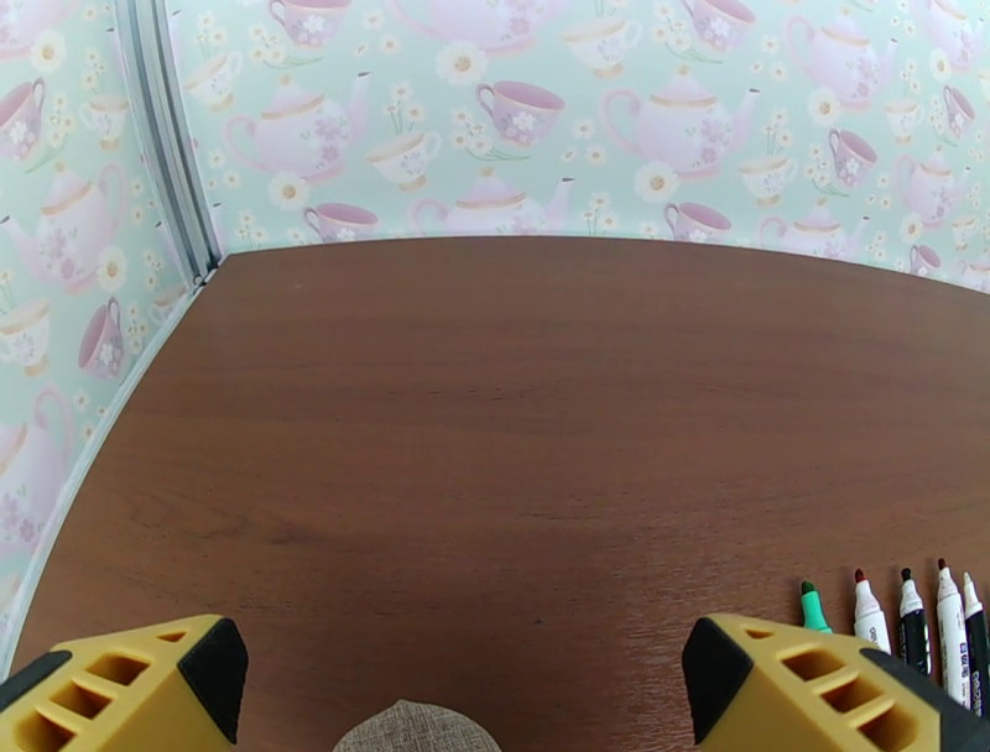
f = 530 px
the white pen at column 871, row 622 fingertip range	181mm
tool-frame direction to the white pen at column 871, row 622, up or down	Down
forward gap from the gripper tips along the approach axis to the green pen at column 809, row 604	47mm
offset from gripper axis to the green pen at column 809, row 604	Right 137mm and down 68mm
